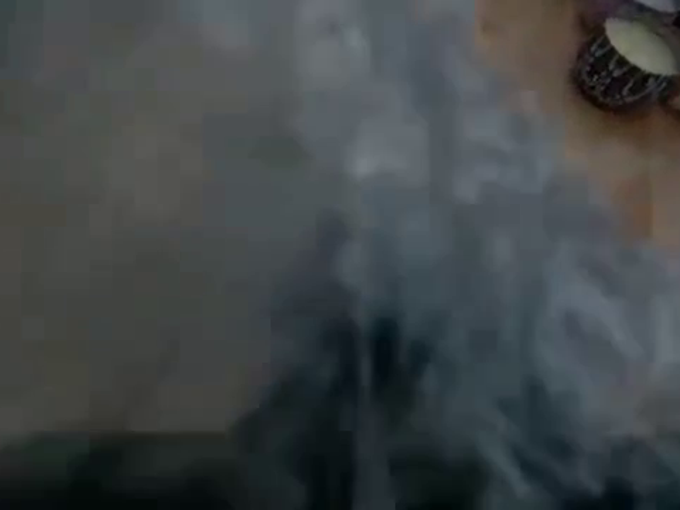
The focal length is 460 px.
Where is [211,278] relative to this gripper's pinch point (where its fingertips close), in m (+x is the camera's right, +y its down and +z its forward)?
(-0.064, -0.008, 0.097)

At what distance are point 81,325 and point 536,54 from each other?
0.34 meters

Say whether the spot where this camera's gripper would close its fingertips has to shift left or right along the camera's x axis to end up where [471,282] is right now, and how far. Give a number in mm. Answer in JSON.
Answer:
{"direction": "right", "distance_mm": 60}

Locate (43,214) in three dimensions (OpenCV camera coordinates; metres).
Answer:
(-0.139, -0.019, 0.208)

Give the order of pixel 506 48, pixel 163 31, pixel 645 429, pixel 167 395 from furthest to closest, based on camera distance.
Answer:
pixel 506 48
pixel 163 31
pixel 645 429
pixel 167 395

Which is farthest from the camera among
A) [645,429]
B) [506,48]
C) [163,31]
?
[506,48]

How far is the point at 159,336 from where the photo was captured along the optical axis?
195 mm

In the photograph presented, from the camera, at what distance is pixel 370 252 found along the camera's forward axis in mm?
227

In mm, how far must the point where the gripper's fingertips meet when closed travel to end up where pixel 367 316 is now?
104

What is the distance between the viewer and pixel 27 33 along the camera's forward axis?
0.822 feet

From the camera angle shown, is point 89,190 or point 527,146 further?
point 527,146

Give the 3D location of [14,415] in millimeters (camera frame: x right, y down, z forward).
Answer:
(-127, 63, 172)

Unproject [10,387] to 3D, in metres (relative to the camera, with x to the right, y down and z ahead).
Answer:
(-0.132, 0.053, 0.176)

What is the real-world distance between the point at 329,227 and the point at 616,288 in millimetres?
160

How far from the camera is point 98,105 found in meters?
0.24

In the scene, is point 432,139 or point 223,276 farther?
point 432,139

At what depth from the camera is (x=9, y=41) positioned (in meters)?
0.25

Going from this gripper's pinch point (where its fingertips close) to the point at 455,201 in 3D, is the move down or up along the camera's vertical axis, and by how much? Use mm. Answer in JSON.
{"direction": "up", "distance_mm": 48}

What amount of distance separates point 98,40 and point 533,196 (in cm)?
26.7

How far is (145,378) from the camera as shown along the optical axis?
0.19 m

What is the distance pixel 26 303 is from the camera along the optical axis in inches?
7.49

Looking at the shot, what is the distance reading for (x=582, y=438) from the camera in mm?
217

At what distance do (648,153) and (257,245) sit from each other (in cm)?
27.1

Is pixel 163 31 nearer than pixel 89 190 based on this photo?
No

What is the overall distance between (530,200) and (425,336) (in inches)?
4.29

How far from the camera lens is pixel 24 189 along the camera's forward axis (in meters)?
0.21

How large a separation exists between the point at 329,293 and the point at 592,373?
137mm
